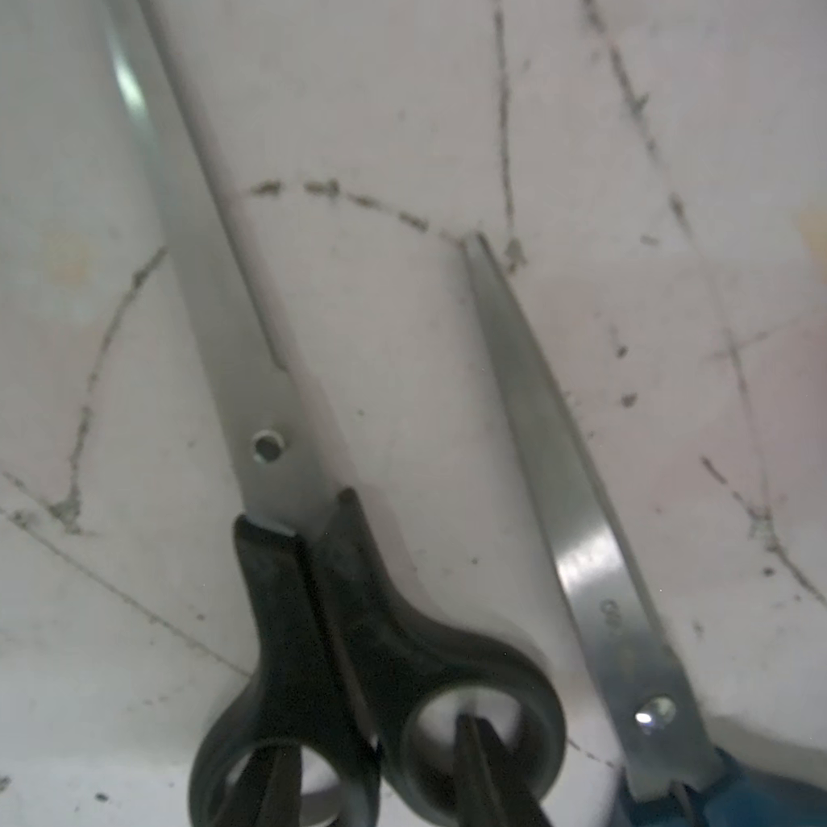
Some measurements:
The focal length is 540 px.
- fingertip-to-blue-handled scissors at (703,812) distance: 6 cm
